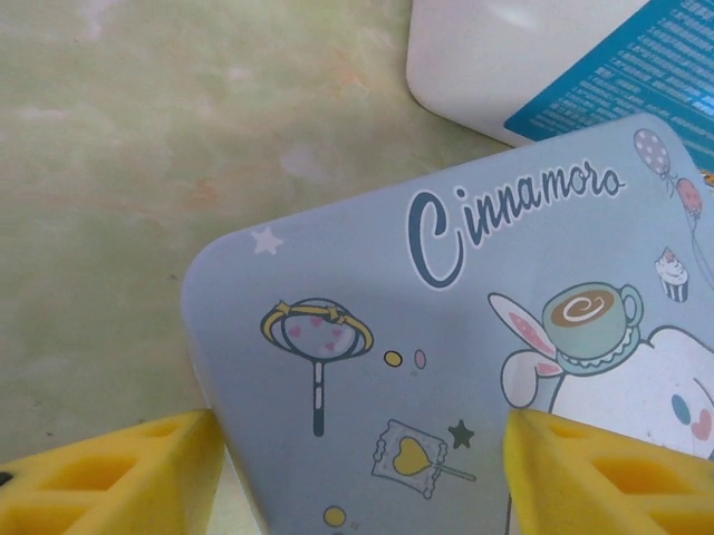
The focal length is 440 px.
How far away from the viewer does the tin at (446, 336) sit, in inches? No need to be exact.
About 4 in from the camera.
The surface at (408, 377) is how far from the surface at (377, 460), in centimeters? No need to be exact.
Close to 2 cm.
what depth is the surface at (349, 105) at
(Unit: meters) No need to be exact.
About 0.20 m.
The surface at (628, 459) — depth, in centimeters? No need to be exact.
That's 7 cm.
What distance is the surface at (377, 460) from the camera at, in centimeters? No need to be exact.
Estimated at 9 cm.
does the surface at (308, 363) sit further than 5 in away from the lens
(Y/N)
N.
